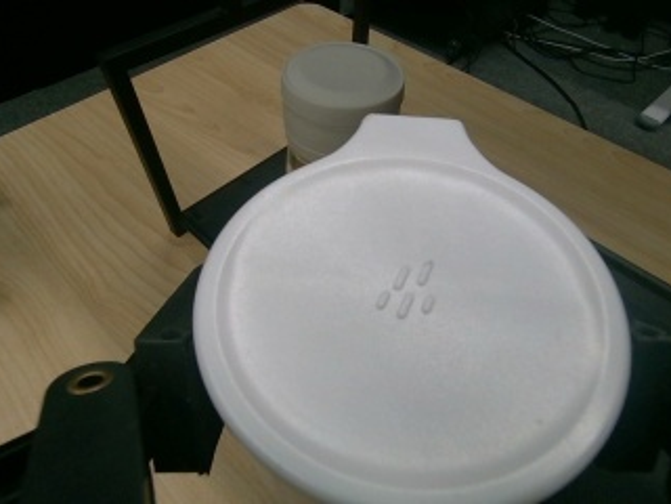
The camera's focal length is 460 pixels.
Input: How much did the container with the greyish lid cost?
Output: Its price can't be told from the photo.
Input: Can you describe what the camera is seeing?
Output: A round white lid with a tab and a few small raised marks fills much of the view, with dark gripper parts around it. Behind it, a container with a greyish lid stands near a black frame on a light wood-look table. Cables lie on the dark floor in the background.
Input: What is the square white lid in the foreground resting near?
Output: The white lid is round, not square; it's near the dark gripper parts.
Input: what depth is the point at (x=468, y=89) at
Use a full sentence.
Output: The point at (x=468, y=89) is at a depth of 0.472 m.
